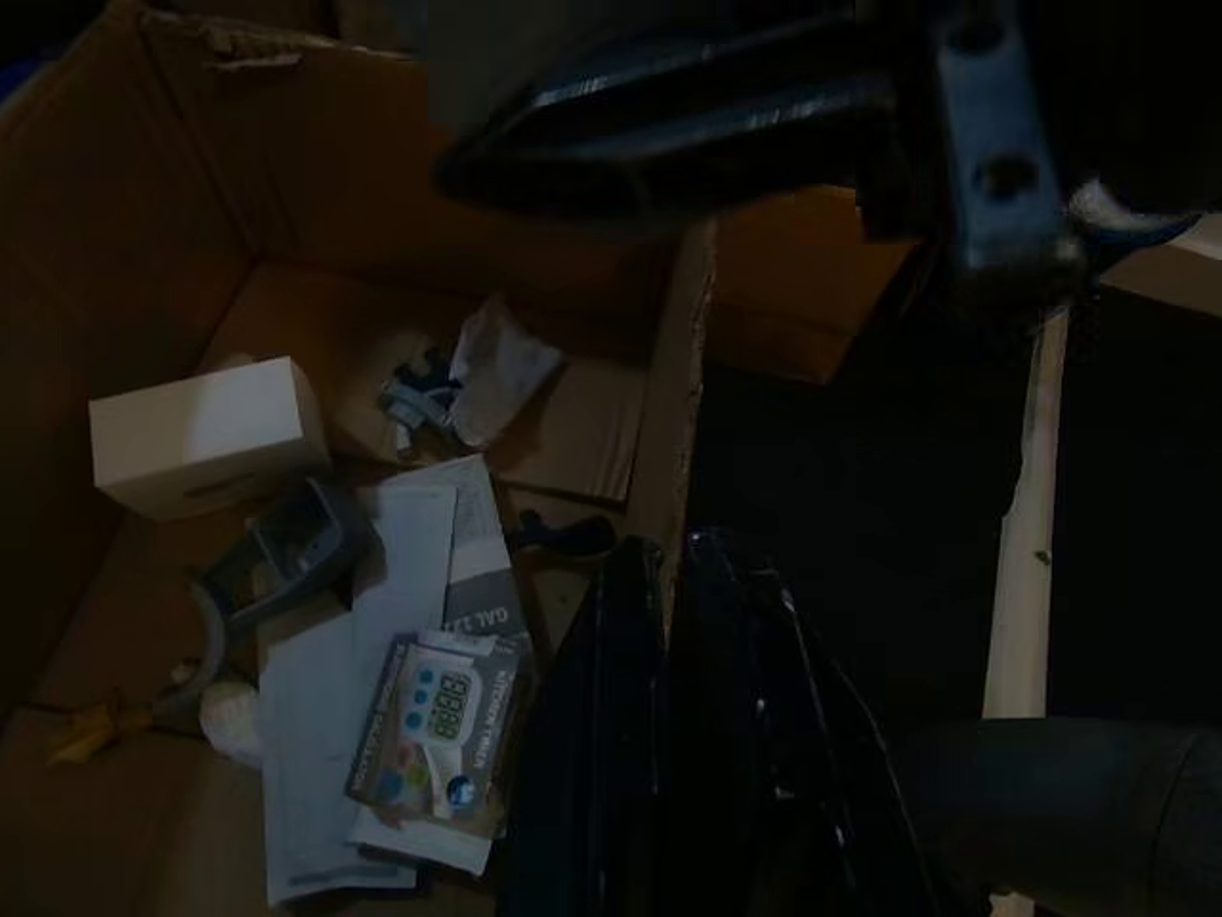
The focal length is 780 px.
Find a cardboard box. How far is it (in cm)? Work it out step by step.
Location: (201, 444)
Edge pixels: (190, 379), (221, 507)
Size in the image = √((221 - 190)² + (507 - 379)²) = 132 px
Actual size ≈ 5.6 cm
Distance from the camera = focal length · actual size / size in the image = 780 · 5.6 / 132 = 33.1 cm
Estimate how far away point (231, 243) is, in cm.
39.9
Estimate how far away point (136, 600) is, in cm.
32.8
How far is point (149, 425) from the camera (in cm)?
30.4
